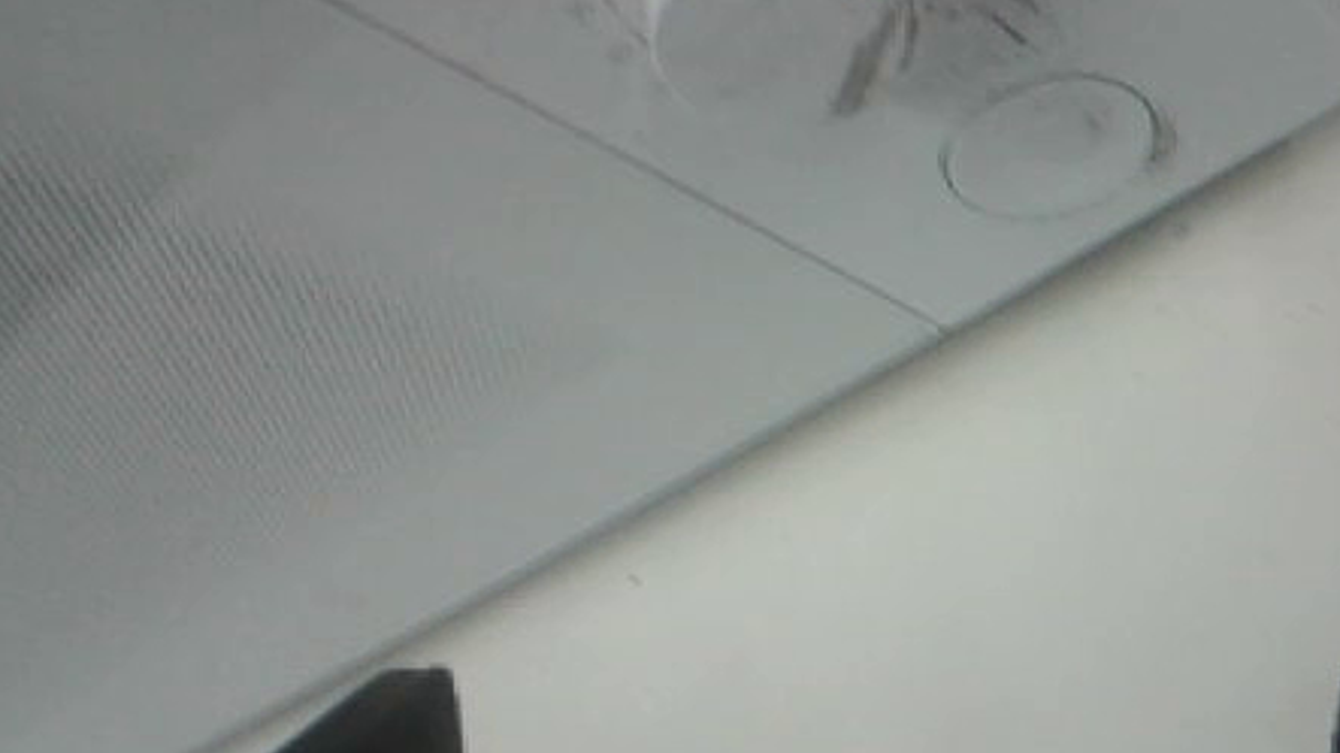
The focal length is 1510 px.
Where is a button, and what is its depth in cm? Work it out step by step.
Pixel: (1057, 143)
Edge pixels: (946, 168), (1160, 129)
Span in the image = √((1160 - 946)² + (168 - 129)²) = 218 px
Actual span ≈ 3.6 cm
Depth = focal length · actual span / span in the image = 1510 · 3.6 / 218 = 24.9 cm
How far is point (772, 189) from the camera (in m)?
0.252
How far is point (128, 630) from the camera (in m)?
0.366
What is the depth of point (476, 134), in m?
0.233
